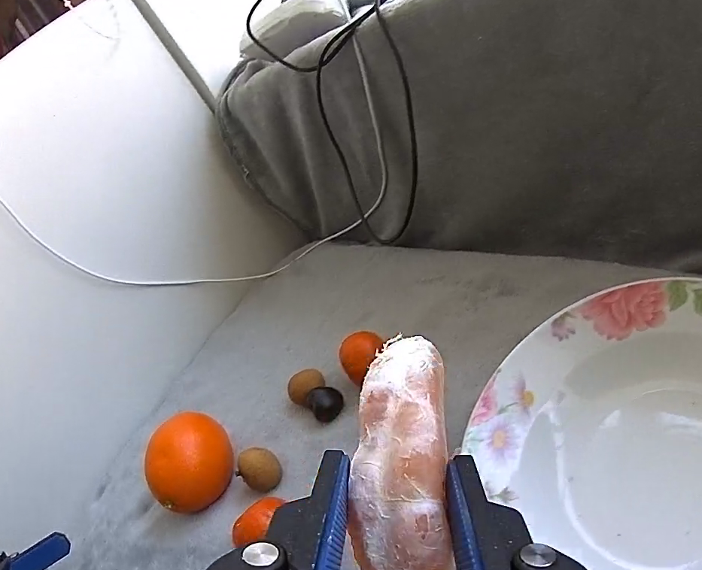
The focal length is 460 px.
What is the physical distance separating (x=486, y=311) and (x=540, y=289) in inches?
1.52

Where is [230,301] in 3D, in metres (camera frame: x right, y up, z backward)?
(-0.136, -0.017, -0.513)

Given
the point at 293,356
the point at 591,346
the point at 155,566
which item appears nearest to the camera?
the point at 591,346

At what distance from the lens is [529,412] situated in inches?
7.79

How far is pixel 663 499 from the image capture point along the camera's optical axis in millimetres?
144

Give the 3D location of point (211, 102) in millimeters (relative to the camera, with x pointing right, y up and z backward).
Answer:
(-157, 207, -476)

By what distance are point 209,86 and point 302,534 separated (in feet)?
1.611

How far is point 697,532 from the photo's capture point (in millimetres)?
124

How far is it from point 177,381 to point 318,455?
245 millimetres

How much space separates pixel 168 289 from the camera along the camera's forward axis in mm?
468

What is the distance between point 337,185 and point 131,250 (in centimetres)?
21.9

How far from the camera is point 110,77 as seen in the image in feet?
1.320

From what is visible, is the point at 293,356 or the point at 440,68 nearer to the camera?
the point at 440,68

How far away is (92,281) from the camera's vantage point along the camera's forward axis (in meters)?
0.414

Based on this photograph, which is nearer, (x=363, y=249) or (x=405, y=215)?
(x=405, y=215)

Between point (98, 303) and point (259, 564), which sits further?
point (98, 303)

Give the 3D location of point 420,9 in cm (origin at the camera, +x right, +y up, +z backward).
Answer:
(3.8, 17.4, -25.1)

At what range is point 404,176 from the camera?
0.374m

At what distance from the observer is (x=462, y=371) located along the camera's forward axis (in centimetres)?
26.7

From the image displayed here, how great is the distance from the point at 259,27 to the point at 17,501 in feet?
1.696

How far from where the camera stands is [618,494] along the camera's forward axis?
15.8 cm

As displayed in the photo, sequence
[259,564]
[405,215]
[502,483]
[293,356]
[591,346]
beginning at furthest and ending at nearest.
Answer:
1. [405,215]
2. [293,356]
3. [591,346]
4. [502,483]
5. [259,564]

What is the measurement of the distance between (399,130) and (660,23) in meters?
0.207
